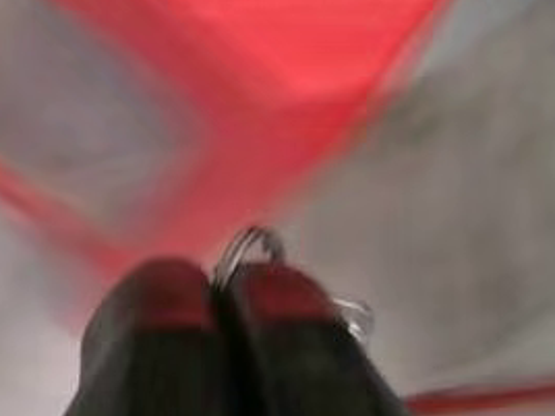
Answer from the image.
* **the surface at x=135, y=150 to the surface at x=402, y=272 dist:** 30.4 cm
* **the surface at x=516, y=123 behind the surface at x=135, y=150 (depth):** 16.9 cm
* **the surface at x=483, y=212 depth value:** 95.0 cm
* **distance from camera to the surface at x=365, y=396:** 6.7 cm
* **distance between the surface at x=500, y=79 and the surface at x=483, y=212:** 16.5 cm
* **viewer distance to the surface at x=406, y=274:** 89.0 cm
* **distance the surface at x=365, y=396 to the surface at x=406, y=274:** 83.4 cm
